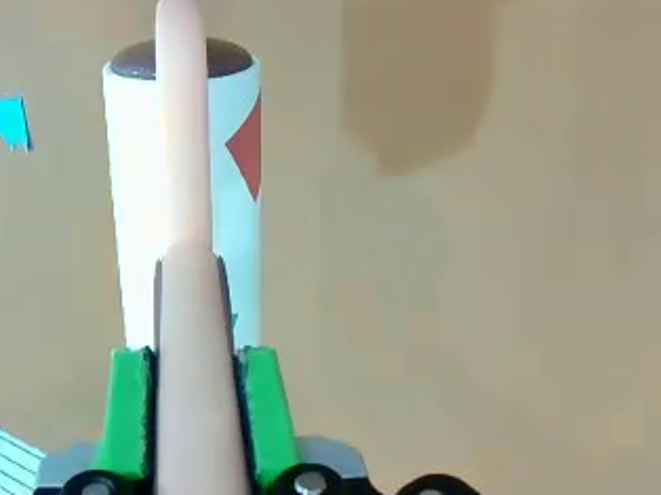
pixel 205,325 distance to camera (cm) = 15.3
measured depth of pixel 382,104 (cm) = 31.6
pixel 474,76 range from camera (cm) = 29.5
